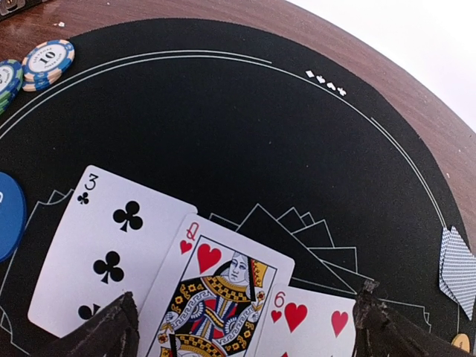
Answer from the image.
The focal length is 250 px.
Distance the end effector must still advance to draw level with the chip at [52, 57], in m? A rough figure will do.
0.08 m
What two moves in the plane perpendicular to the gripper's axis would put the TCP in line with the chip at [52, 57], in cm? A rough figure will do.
13 cm to the left, 11 cm up
